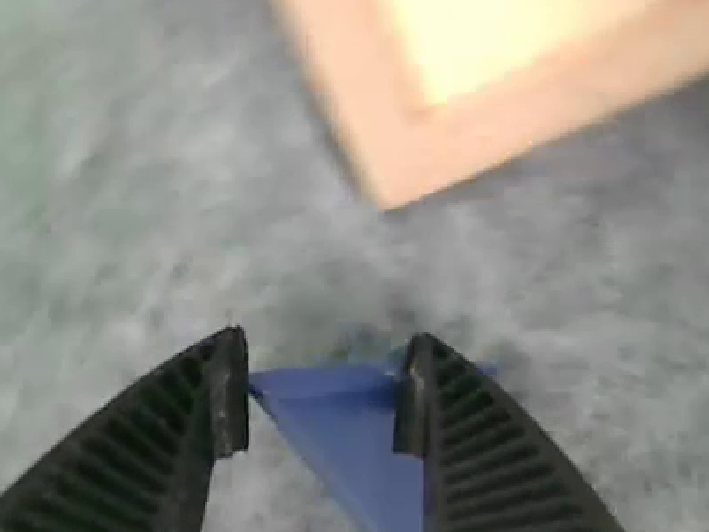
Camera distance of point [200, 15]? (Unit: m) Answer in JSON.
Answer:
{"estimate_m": 0.110}
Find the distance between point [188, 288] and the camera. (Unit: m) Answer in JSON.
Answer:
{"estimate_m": 0.129}
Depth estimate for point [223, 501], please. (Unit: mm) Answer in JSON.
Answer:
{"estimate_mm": 148}
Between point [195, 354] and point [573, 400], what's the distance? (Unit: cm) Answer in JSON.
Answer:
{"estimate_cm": 7.0}
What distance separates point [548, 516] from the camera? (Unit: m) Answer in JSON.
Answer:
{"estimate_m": 0.092}
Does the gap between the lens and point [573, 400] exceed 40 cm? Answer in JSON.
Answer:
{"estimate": false}
